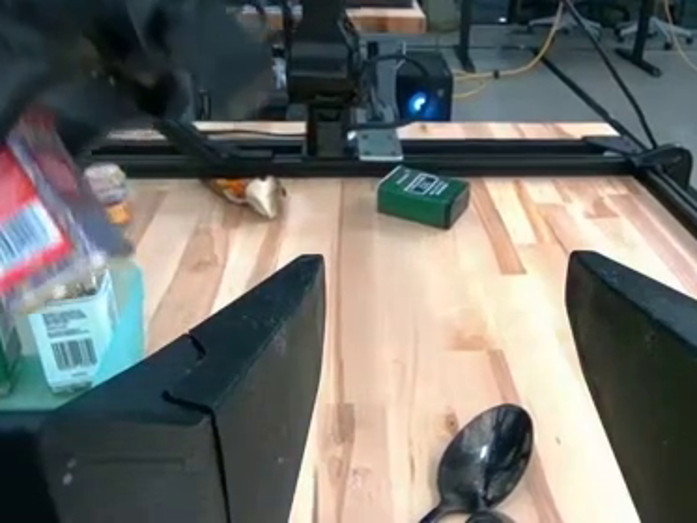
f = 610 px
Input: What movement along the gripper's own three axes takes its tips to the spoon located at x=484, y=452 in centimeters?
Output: right: 3.6, down: 20.8, forward: 17.5
